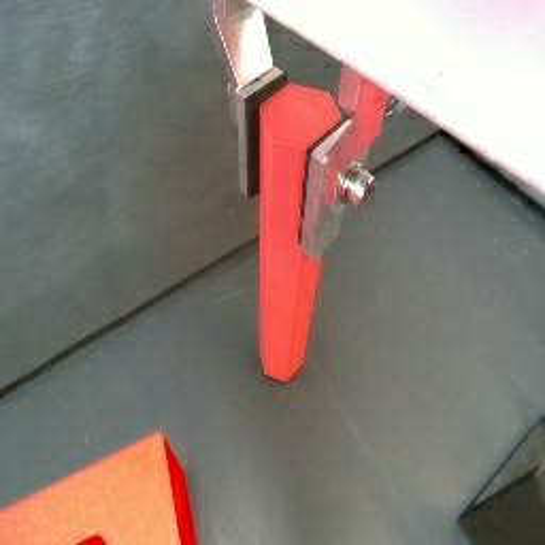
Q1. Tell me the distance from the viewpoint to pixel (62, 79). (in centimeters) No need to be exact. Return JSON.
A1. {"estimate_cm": 24}

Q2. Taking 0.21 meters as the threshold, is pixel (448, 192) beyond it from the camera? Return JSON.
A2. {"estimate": true}

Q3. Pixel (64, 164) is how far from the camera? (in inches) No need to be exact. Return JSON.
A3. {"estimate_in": 9}

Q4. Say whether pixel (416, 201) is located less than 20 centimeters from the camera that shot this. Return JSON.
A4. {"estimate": false}

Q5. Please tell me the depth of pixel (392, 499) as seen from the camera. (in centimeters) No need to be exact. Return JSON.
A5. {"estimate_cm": 20}

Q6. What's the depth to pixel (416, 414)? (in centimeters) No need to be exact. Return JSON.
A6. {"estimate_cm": 23}

